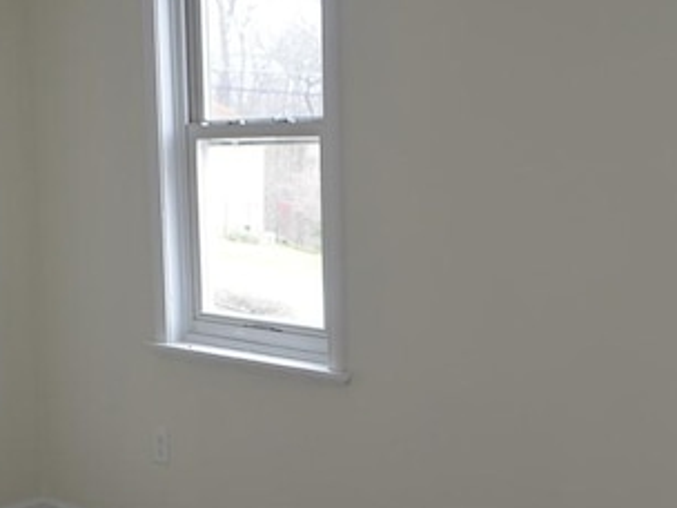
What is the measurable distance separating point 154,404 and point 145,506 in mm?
385

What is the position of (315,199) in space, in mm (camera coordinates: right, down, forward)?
(-71, -163, 3211)

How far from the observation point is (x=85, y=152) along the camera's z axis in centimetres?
381

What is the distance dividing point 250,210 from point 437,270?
0.84m

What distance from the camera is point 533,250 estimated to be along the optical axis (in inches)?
103

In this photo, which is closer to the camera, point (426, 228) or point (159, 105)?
point (426, 228)

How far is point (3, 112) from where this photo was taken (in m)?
3.95

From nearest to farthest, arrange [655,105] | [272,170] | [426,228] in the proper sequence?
[655,105] < [426,228] < [272,170]

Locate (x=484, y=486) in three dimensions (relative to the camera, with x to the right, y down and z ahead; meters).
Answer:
(0.38, 0.61, 2.75)

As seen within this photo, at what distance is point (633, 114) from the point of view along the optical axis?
95.4 inches

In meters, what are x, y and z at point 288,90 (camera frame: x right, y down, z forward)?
(-0.15, -0.49, 3.25)

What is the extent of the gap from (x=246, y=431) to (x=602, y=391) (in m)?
1.27

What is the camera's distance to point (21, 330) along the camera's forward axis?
4.05 m

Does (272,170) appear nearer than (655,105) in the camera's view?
No

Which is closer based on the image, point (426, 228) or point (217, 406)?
point (426, 228)

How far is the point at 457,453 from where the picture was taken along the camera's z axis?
2.80 m

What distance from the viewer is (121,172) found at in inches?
145

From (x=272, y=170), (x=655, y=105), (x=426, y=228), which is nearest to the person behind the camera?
(x=655, y=105)

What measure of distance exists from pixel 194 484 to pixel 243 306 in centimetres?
63

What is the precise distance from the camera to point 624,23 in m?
2.42

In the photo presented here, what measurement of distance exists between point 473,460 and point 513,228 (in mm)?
623

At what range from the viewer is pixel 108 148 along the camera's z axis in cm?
372

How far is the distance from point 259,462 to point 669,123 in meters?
1.67
